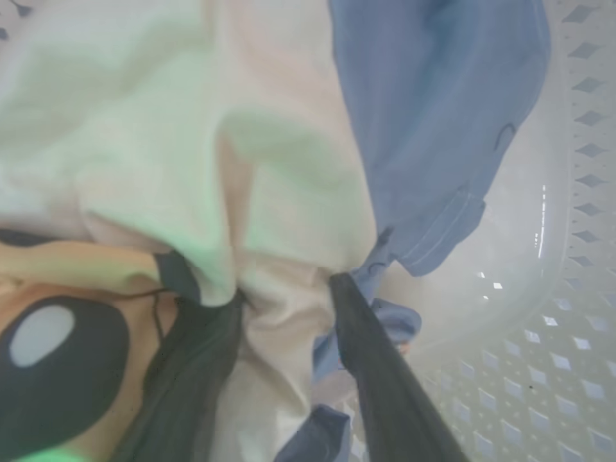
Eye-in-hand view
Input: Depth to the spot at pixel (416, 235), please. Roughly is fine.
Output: About 12 cm.
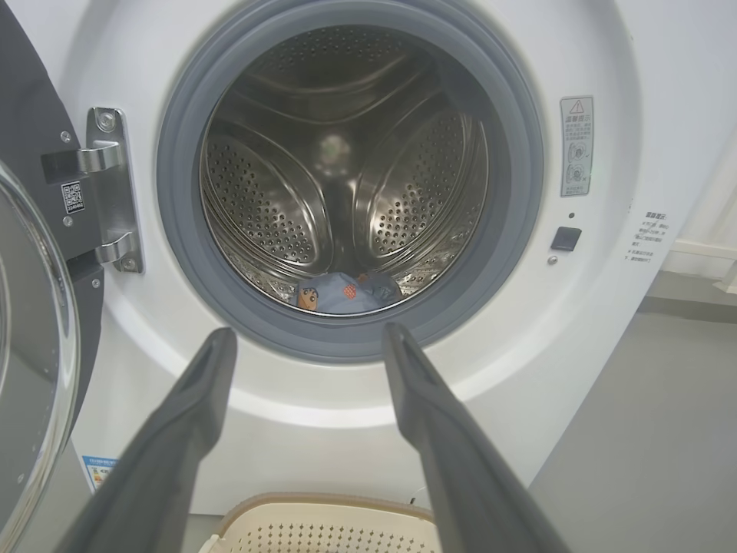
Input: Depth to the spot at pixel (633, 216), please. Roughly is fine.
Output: About 35 cm.
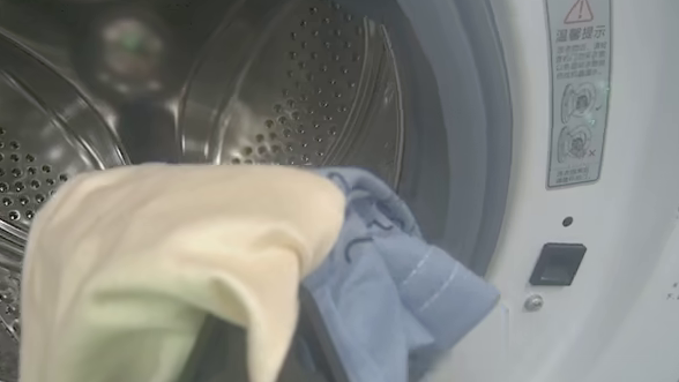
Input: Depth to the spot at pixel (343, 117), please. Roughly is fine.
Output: About 62 cm.
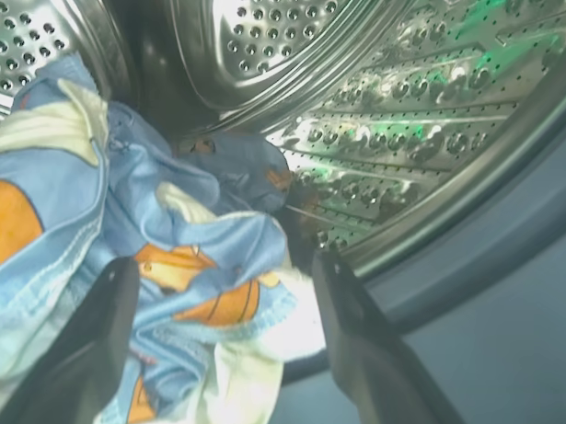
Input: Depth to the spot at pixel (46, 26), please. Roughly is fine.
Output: About 35 cm.
